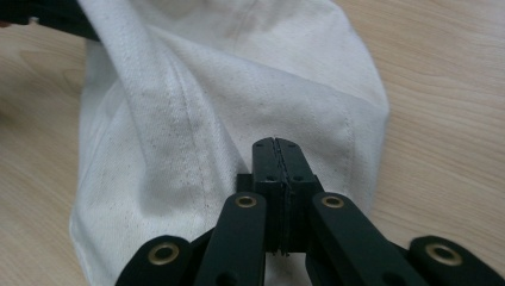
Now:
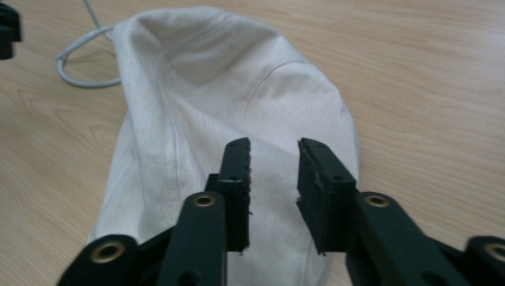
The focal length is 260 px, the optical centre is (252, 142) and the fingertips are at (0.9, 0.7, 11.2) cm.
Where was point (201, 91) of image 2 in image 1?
[180, 26]
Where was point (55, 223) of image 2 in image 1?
[22, 178]
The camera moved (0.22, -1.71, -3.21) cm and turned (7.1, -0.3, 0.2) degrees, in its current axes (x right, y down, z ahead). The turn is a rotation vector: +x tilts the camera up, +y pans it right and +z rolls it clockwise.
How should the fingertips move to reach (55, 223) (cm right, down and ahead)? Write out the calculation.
Same point in image 1: (22, 178)
Lens distortion: small
With the camera's turn undone = (22, 178) rotated by (-7.1, 0.3, -0.2) degrees = (19, 212)
Parallax in x = 19 - 55 = -36 px
Pixels from centre = 19 - 252 = -233 px
Depth = (focal length × move right - pixels from centre × move ahead) / parallax = (260 × 0.22 - (-233) × (-3.21)) / (-36) = (57.2 - 747.93) / (-36) = -690.73 / (-36) = 19.2 cm
Right of the camera ≈ -14.7 cm
Down from the camera ≈ 6.0 cm
Offset = (right, down, depth) - fingertips = (-14.7, 6.0, 19.2) - (0.9, 0.7, 11.2) = (-15.6, 5.3, 8.0) cm
Between the fingers? no
